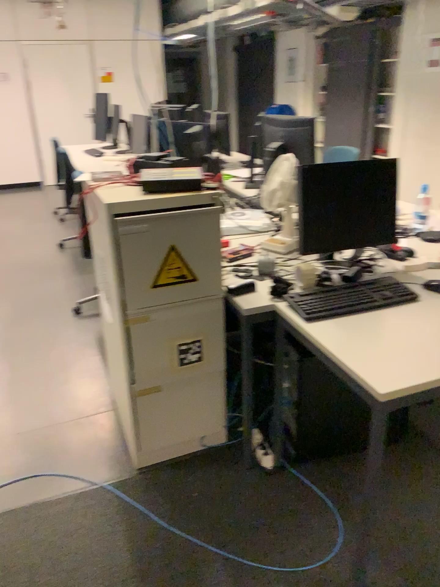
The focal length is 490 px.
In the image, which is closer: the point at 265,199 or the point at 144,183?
the point at 144,183

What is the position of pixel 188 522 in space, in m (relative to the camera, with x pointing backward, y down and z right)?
(-1.75, 0.85, -0.11)

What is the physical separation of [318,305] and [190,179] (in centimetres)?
64

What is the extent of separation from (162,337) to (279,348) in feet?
1.57

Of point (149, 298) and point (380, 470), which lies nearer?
point (149, 298)

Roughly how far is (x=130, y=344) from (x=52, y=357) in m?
1.29

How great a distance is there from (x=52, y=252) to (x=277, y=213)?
10.3 feet

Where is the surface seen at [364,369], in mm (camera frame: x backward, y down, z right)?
(-1338, 225, 399)

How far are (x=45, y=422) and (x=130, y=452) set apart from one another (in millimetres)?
555

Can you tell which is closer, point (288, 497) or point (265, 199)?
point (288, 497)

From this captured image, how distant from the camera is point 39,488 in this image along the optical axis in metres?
1.93

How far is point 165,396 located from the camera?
193 cm

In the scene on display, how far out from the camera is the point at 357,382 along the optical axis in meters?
1.28

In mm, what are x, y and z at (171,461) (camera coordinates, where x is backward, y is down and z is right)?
(-2043, 729, -198)

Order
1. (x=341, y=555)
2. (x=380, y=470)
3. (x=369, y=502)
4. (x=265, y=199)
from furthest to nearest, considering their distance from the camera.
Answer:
(x=265, y=199), (x=380, y=470), (x=369, y=502), (x=341, y=555)

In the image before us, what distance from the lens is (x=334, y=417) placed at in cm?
201

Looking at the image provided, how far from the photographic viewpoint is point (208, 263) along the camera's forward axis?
1.77 meters

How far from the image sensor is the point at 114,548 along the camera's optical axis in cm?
167

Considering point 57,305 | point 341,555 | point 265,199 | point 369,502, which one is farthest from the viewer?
point 57,305

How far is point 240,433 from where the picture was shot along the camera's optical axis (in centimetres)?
219

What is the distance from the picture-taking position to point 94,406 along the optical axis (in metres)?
2.42

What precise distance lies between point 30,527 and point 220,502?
2.27 ft

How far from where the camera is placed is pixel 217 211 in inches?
68.8
